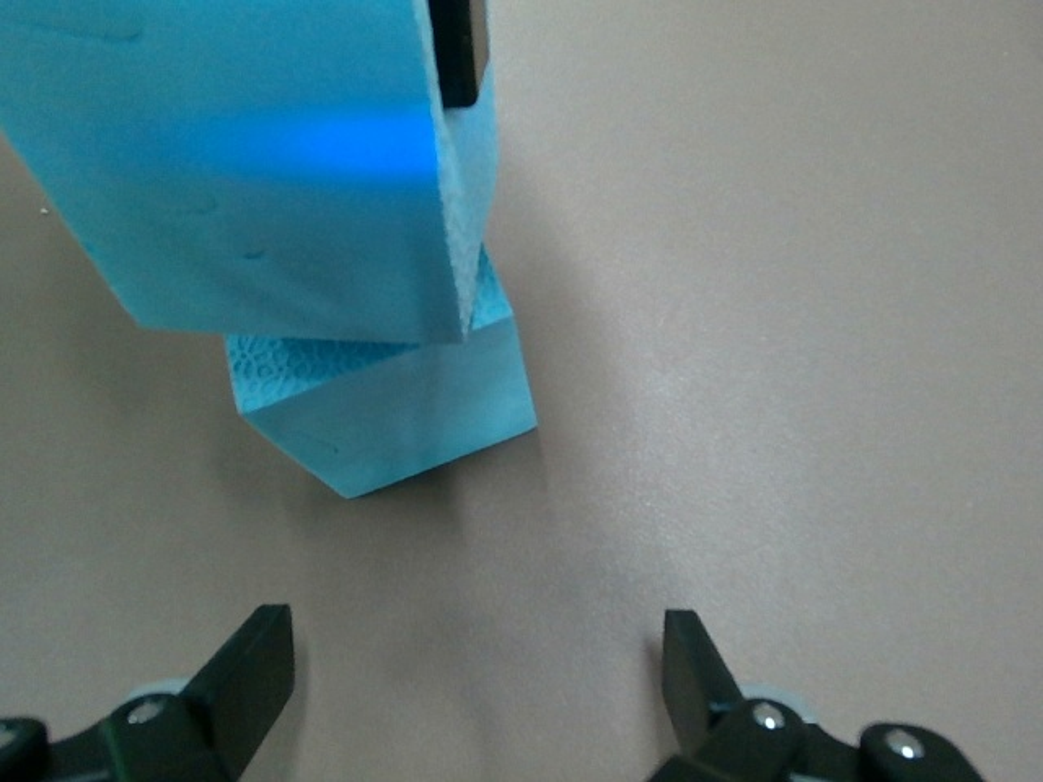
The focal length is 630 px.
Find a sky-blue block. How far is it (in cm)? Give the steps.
Position in the image: (370, 414)
Edge pixels: (258, 428), (516, 342)
Size in the image = sqrt((516 - 258)^2 + (428 - 342)^2) = 272 px
Real size: about 5.9 cm
Depth = focal length * real size / size in the image = 630 * 5.9 / 272 = 13.7 cm
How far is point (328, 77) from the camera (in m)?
0.081
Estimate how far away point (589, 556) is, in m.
0.172
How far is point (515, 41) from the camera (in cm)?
26.1
